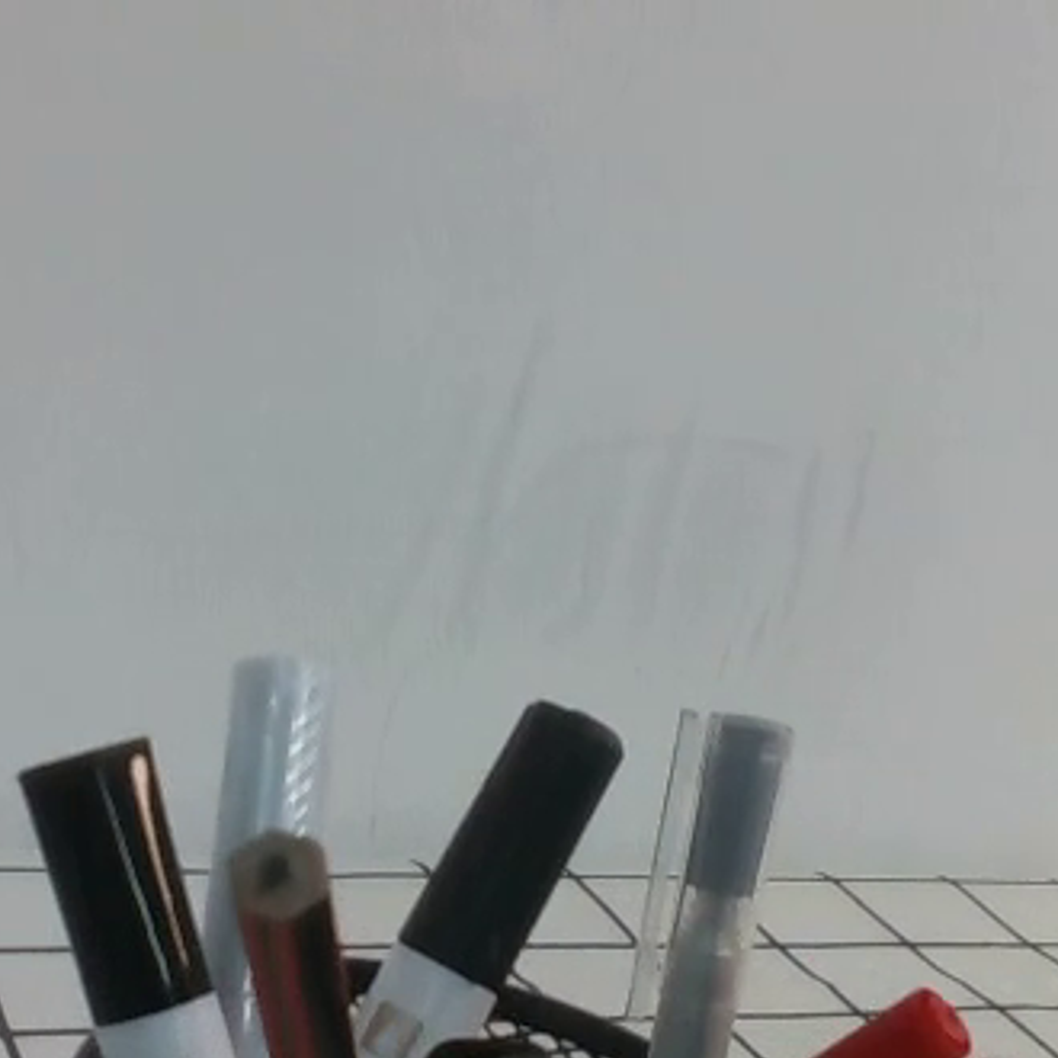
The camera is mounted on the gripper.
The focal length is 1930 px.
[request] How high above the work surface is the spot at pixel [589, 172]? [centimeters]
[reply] Its height is 19.9 cm.
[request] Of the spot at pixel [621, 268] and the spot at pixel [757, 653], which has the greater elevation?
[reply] The spot at pixel [621, 268] is higher.
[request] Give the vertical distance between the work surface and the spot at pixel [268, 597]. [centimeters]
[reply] It's 7.7 cm up.
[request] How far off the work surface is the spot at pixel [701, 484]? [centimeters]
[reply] Its height is 12.1 cm.
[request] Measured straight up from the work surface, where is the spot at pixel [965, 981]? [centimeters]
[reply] Its height is 0.0 cm.
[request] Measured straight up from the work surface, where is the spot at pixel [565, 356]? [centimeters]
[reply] Its height is 15.2 cm.
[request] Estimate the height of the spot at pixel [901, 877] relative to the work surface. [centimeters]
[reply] Its height is 0.0 cm.
